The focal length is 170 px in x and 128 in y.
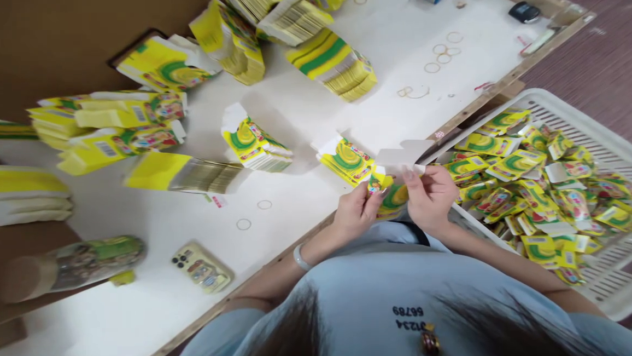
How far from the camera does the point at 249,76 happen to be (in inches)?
16.81

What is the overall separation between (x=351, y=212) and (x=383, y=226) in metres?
0.176

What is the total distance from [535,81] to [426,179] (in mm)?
1349

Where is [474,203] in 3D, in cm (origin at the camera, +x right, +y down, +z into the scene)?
(40.6, 8.7, 37.6)

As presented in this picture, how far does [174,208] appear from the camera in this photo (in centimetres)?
51.2

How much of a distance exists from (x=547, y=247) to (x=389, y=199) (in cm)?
51.8

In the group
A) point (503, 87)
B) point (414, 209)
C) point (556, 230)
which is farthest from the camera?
point (556, 230)

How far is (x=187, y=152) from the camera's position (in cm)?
49.7

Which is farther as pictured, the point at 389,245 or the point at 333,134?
the point at 333,134

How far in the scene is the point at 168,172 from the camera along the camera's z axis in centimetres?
42.2

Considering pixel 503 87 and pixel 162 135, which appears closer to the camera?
pixel 503 87

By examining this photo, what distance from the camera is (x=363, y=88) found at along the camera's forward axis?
0.361 m

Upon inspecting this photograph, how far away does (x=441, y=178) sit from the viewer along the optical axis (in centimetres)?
18.8

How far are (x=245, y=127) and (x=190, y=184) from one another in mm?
197

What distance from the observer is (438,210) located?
0.193 meters

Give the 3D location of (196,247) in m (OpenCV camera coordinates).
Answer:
(-0.270, 0.215, 0.483)

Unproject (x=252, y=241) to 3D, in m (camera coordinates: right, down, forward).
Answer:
(-0.140, 0.194, 0.453)

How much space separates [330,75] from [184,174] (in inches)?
15.90

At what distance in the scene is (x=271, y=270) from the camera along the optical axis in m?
0.309

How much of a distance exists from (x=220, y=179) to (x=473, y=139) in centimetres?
63.1

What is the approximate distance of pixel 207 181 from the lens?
0.436 m

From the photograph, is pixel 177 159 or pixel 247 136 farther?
pixel 177 159

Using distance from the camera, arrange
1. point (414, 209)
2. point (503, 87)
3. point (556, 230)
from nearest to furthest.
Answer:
point (414, 209) → point (503, 87) → point (556, 230)
